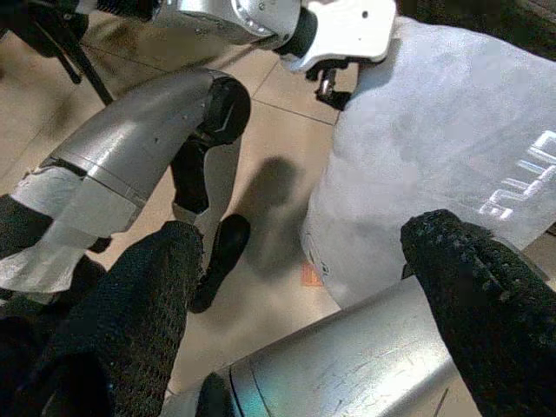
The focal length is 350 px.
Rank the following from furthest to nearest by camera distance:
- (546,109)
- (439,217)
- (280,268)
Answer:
(280,268)
(546,109)
(439,217)

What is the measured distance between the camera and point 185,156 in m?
0.427

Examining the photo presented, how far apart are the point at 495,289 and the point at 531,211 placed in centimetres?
28.7

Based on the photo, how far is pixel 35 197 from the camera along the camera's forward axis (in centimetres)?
28.4

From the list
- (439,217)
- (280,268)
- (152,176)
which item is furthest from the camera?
(280,268)

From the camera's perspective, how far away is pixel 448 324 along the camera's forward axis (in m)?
0.082

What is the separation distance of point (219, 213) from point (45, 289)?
26.8cm

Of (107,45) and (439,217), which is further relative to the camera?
(107,45)

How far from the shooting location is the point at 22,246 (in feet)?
0.895

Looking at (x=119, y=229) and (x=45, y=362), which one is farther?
(x=119, y=229)

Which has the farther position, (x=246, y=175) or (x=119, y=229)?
(x=246, y=175)

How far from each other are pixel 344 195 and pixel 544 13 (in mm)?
224

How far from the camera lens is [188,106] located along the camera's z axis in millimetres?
385

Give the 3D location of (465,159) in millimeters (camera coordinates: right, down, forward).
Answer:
(151, -37, 278)

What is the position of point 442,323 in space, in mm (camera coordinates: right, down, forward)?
(41, 28, 85)

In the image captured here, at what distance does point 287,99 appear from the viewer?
30.51 inches

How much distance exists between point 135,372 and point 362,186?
0.324 meters

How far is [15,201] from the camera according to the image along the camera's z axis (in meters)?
0.279

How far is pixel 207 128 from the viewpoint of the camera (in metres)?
0.409

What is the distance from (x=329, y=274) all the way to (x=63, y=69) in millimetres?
968

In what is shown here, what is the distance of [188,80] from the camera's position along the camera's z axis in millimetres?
397

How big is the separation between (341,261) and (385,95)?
0.223m

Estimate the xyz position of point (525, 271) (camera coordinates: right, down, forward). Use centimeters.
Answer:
(4.7, 1.2, 6.5)
